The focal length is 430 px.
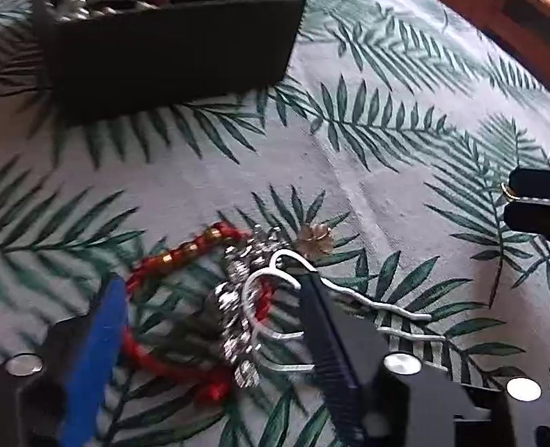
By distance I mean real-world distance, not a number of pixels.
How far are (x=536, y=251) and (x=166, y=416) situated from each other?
210 millimetres

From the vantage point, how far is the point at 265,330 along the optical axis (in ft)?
0.495

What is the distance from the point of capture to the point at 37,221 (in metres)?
0.150

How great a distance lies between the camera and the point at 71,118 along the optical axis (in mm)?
179

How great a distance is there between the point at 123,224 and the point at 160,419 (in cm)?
7.7

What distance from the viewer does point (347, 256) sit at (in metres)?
0.180

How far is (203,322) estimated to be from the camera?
147 millimetres

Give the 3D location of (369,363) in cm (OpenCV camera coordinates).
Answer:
(2.0, 2.9, 8.5)

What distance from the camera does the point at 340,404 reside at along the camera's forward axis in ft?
0.272

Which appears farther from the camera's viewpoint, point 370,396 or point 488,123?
point 488,123

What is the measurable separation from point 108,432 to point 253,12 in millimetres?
186

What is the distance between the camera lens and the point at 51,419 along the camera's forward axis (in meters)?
0.064

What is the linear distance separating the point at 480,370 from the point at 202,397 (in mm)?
116

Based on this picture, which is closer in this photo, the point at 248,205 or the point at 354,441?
the point at 354,441

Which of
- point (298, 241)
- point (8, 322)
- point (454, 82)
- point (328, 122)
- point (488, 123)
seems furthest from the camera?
point (454, 82)

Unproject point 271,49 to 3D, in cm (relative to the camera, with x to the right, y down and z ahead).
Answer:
(0.0, -9.2, 21.3)

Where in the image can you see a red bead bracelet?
(173, 259)

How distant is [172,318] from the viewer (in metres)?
0.144
